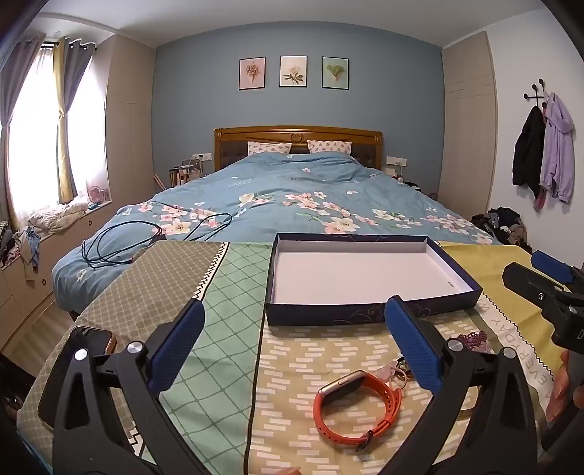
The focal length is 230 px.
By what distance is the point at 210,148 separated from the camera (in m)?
2.328

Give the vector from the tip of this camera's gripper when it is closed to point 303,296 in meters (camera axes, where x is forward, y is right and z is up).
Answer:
(0.154, 0.013, -0.044)

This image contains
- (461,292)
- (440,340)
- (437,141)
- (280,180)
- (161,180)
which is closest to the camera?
(440,340)

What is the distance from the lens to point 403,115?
2070 mm

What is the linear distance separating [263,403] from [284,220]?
0.547m

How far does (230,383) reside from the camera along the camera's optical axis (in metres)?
0.161

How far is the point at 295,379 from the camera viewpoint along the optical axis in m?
0.171

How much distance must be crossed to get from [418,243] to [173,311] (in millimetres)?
436

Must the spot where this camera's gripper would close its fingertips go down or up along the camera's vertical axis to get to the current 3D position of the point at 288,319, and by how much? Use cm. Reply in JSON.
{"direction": "down", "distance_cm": 5.6}

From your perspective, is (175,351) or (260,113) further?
(260,113)

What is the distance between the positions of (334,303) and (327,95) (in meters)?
2.401

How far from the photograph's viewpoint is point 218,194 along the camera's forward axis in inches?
43.79

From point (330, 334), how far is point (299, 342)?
0.117 feet

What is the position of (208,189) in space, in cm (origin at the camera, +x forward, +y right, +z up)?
(119.9, -48.9, 26.4)

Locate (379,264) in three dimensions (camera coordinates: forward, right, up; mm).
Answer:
(360, 144, -49)

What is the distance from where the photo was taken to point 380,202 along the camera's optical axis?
3.616 feet

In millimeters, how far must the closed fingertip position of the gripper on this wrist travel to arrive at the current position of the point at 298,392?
103

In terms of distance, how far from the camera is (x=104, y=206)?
163.7cm

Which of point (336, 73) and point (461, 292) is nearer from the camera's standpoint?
point (461, 292)

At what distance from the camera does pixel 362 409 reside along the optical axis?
0.456 feet

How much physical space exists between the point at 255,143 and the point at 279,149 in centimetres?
27.1

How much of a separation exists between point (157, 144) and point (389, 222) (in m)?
2.801

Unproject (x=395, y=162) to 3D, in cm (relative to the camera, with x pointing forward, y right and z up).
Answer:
(229.3, 115.1, 83.3)

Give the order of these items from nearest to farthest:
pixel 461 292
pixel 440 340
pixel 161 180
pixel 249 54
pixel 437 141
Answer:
pixel 440 340 → pixel 461 292 → pixel 249 54 → pixel 437 141 → pixel 161 180

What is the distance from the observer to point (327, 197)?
3.373 feet

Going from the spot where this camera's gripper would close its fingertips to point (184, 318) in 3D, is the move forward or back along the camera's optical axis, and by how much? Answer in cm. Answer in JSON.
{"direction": "back", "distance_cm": 4.7}

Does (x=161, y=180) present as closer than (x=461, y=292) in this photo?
No
